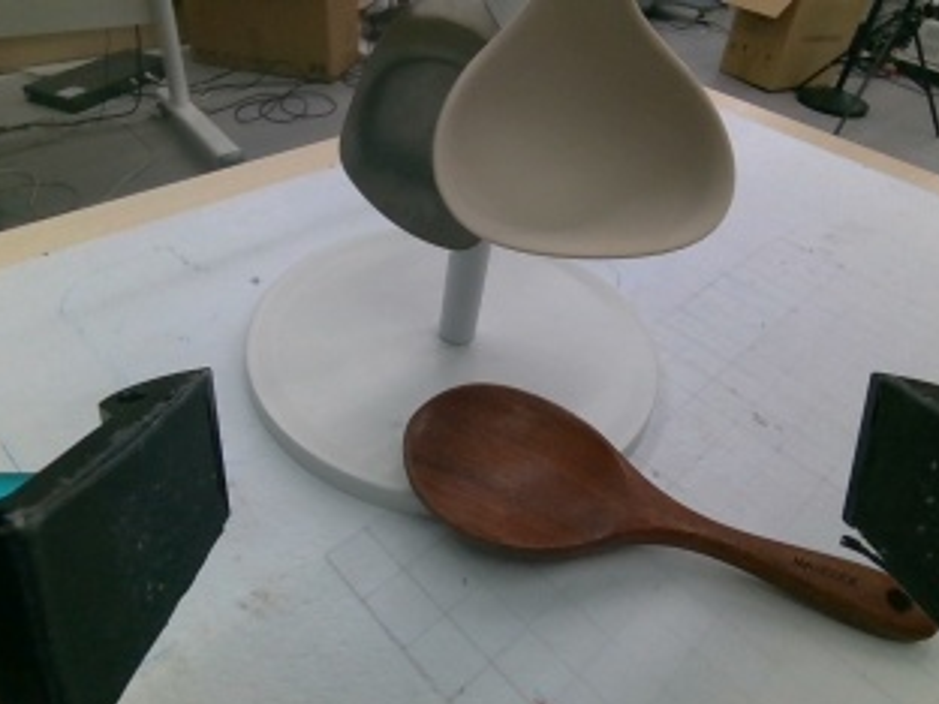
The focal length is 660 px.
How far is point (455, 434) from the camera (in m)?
0.270
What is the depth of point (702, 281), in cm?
41.9
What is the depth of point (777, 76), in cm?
266.2
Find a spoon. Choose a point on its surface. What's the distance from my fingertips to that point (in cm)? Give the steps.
Where the fingertips would meet: at (525, 404), depth ~ 11.4 cm
Spoon: at (519, 473), depth ~ 26.6 cm
Ahead = object depth - fingertip depth = 26.6 - 11.4 = 15.2 cm
Right of the fingertips ~ 1.1 cm
Down from the fingertips ~ 3.9 cm
Distance = sqrt(ahead**2 + right**2 + down**2) = sqrt(15.2**2 + 1.1**2 + 3.9**2) = 15.7 cm
